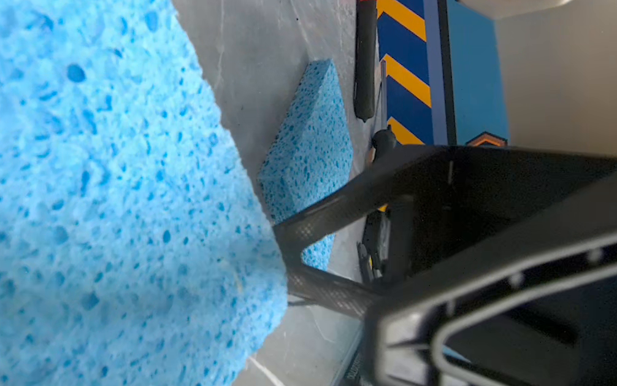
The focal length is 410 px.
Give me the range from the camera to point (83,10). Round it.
6 centimetres
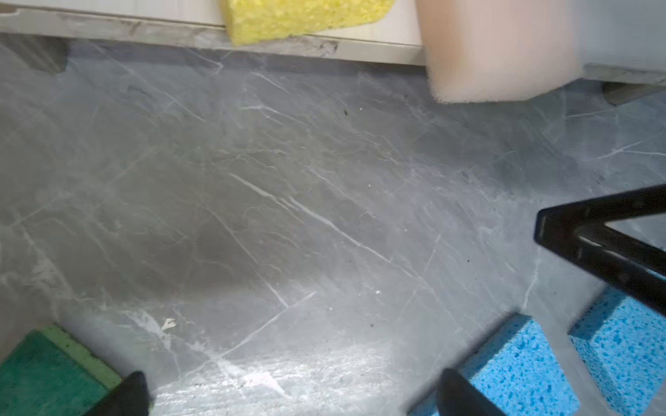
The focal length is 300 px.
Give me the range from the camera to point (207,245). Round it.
17 centimetres
